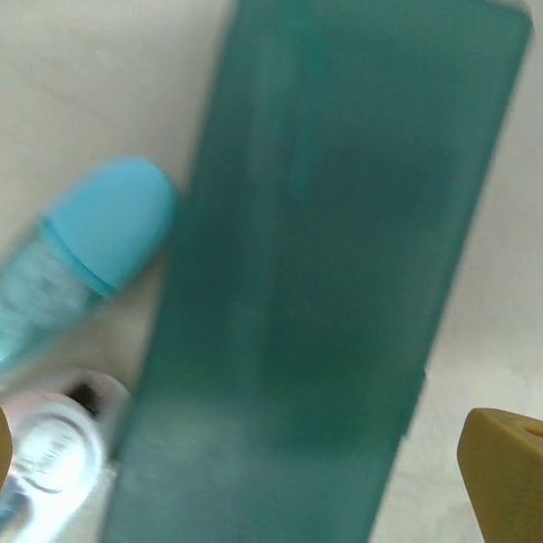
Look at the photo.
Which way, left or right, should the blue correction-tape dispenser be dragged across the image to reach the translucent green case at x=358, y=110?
right

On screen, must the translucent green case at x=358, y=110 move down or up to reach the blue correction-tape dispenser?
down

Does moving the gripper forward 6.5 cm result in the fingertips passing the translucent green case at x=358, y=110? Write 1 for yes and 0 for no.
1

